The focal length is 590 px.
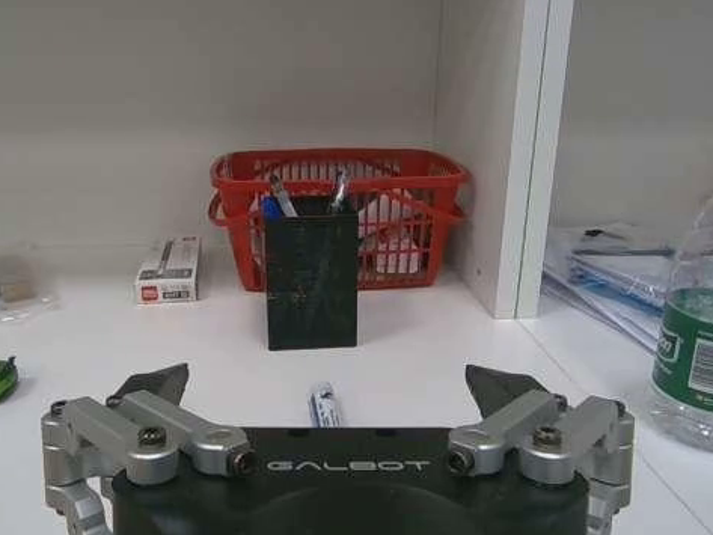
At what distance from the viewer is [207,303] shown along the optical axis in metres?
0.555

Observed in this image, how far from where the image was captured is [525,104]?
1.563ft

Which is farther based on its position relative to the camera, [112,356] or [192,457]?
[112,356]

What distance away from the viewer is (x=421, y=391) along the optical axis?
16.78 inches

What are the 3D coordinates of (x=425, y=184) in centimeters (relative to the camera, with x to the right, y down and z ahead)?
(6.3, -7.6, 54.7)

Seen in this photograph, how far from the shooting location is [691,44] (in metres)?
0.720

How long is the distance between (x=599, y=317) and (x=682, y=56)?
38.5 centimetres

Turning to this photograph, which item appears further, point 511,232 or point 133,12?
point 133,12

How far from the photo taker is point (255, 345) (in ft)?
1.576

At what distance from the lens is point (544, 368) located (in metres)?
0.463

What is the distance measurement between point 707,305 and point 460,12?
389 millimetres

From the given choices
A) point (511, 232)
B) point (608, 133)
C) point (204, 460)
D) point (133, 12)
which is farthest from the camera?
point (608, 133)

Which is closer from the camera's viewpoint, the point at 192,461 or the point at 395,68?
the point at 192,461

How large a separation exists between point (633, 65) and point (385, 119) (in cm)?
30.2

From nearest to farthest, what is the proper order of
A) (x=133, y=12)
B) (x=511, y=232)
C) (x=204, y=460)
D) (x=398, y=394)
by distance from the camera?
1. (x=204, y=460)
2. (x=398, y=394)
3. (x=511, y=232)
4. (x=133, y=12)

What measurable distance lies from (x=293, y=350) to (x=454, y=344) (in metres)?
0.131

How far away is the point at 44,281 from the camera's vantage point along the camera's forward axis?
576mm

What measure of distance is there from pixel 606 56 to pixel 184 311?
0.566 metres

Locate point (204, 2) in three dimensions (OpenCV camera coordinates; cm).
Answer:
(-16.8, -29.4, 62.7)

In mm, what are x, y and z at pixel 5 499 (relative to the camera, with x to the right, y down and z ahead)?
(-189, 126, 305)

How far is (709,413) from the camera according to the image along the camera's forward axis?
14.26 inches

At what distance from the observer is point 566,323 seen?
536mm

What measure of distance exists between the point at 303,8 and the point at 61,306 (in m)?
0.410
